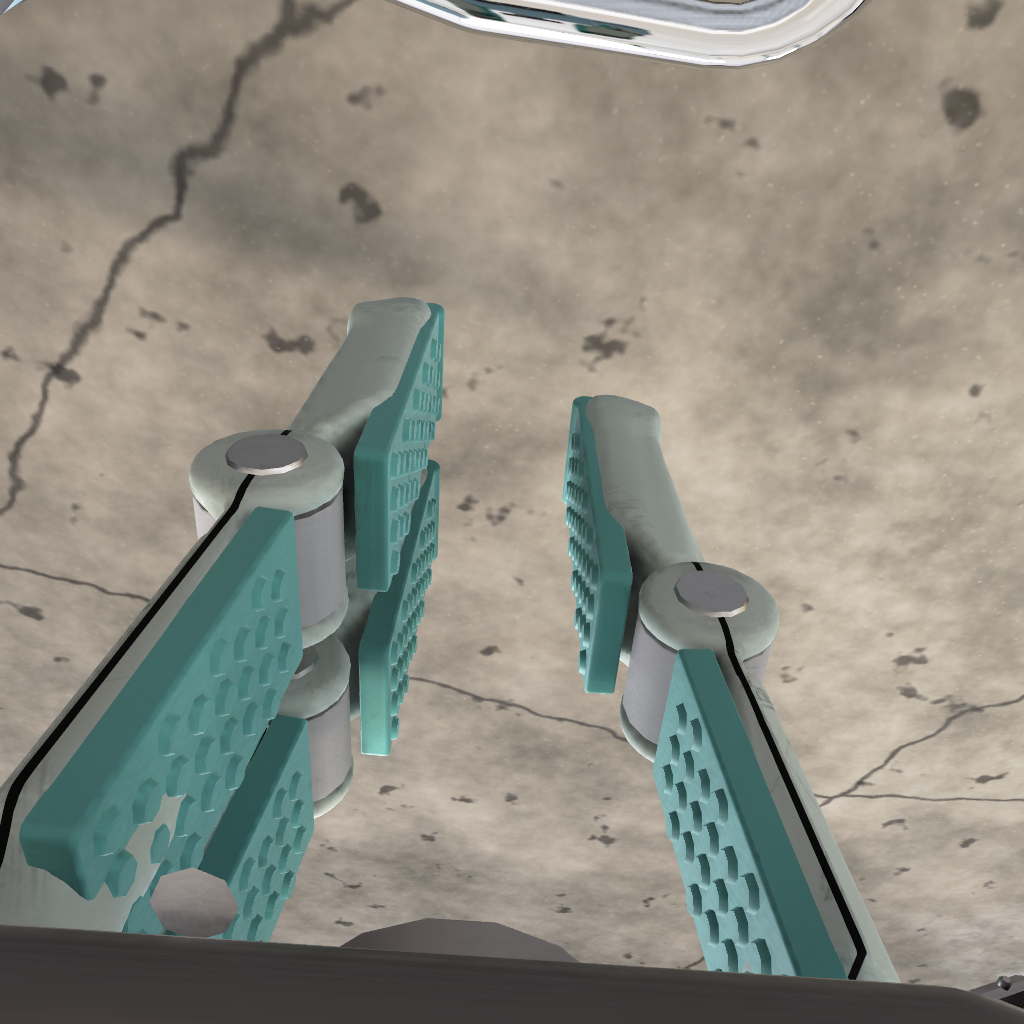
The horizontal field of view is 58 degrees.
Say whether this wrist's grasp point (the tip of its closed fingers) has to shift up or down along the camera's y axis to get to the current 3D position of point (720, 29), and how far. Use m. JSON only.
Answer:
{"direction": "up", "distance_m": 0.077}

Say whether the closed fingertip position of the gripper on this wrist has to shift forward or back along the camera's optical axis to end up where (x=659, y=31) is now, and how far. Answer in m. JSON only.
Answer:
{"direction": "forward", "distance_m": 0.020}

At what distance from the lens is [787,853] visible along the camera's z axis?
72 mm

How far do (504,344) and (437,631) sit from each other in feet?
1.85

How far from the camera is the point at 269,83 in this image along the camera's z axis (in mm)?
938

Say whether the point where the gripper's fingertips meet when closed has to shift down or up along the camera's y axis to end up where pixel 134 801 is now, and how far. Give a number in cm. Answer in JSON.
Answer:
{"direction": "down", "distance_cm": 2.1}

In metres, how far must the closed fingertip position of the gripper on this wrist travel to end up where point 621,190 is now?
0.94

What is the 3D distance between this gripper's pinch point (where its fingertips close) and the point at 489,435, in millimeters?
1109

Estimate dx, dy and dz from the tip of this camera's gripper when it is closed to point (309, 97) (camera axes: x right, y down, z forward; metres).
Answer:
(-0.204, -0.420, 0.813)

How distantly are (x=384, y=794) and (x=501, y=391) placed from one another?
3.382 ft

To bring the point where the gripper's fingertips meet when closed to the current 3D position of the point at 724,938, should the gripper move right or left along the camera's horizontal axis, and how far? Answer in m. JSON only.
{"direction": "right", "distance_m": 0.020}

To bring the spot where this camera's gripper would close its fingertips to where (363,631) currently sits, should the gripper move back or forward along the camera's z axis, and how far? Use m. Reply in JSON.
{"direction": "back", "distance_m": 0.021}

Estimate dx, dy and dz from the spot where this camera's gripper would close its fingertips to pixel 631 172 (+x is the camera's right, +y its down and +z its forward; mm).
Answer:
(129, -358, 854)

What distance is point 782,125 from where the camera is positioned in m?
0.95

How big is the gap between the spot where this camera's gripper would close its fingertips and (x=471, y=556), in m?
1.27

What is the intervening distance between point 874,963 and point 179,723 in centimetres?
5.2

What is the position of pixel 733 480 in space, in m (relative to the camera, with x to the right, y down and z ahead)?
(0.304, -0.043, 1.276)

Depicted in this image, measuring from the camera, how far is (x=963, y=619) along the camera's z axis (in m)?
1.45

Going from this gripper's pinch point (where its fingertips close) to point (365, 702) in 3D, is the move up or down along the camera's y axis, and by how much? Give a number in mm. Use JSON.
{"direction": "down", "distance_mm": 25}

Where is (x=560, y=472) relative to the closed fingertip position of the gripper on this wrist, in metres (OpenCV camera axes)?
(0.068, -0.052, 1.144)
